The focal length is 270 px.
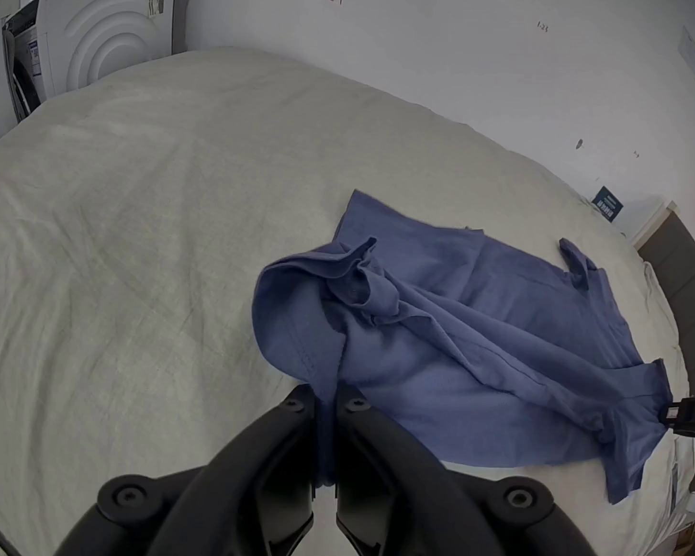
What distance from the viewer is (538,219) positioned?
1.488ft

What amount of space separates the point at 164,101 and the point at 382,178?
0.400 meters

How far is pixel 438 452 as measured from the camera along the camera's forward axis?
0.156m

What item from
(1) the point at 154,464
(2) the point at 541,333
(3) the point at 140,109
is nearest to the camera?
(1) the point at 154,464

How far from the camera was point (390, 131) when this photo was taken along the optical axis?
1.533 feet

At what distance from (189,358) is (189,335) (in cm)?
1.7

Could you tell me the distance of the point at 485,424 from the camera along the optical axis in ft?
0.575

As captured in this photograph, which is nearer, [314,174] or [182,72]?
[314,174]

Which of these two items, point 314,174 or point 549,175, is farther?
point 549,175

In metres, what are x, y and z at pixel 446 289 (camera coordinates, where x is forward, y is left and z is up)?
(0.236, -0.090, -0.011)

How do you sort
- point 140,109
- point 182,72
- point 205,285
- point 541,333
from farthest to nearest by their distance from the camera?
point 182,72
point 140,109
point 541,333
point 205,285

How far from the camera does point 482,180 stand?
1.527 ft

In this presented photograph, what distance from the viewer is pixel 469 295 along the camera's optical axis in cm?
24.7

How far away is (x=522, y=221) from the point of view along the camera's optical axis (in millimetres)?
420

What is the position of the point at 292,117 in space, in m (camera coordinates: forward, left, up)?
(0.384, 0.086, 0.261)

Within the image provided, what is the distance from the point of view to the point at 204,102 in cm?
35.0

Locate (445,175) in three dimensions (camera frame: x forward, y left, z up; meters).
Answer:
(0.417, -0.167, 0.170)

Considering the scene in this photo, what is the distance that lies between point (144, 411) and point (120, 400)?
20mm

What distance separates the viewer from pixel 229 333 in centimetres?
17.6

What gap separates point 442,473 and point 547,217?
621mm

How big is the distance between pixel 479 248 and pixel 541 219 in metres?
0.306

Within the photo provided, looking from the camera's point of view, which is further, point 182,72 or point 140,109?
point 182,72

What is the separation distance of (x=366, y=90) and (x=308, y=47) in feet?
1.067
